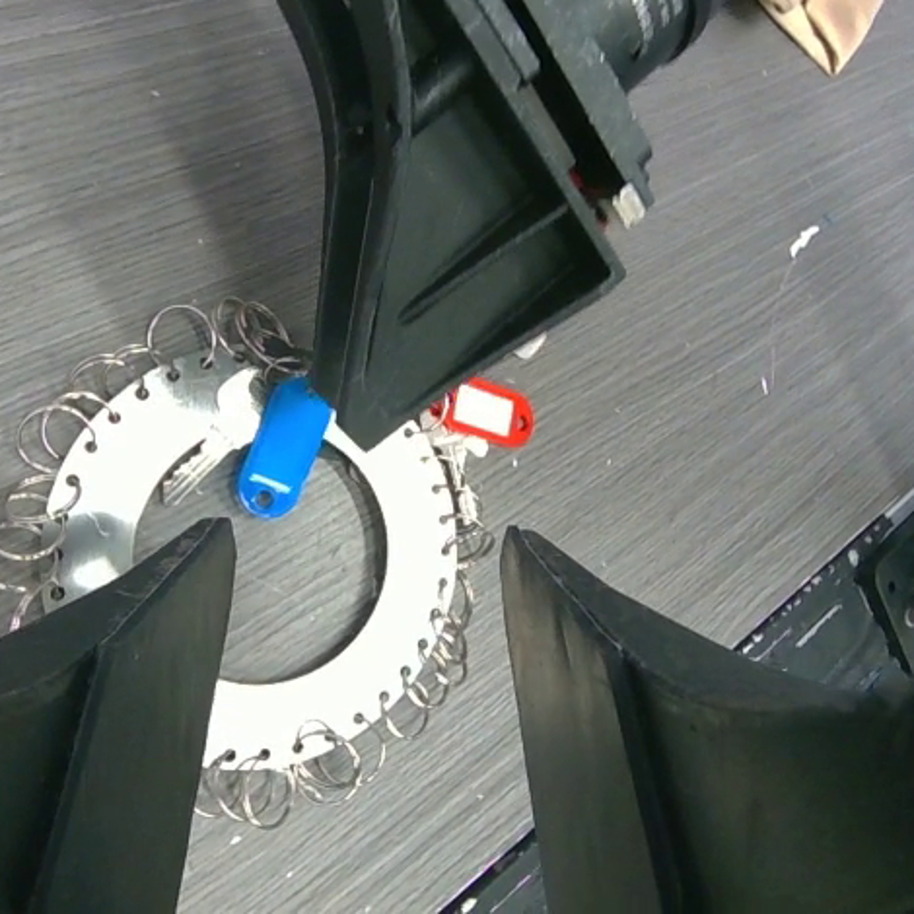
If this photo were mirrored top-to-bottom, would the blue cap at (281,446) appear on the left or right of the red tag at (491,415)?
A: left B: right
Answer:
A
To widen the gap between the red tag at (491,415) and the blue cap at (281,446) by nudging only the blue cap at (281,446), which side of the blue cap at (281,446) do you touch, left or right, in the camera's view?
A: right B: left
Answer:
A
